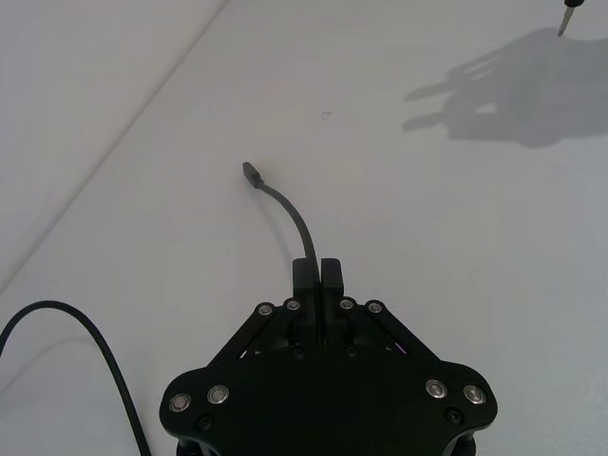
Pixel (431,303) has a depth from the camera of 20.6 cm.
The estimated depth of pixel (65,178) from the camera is 43.6 cm.
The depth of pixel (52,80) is 40.6 cm.
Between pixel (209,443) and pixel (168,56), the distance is 52.1 cm.
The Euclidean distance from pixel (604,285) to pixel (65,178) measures 50.6 cm.
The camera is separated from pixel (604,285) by 18.4 cm.
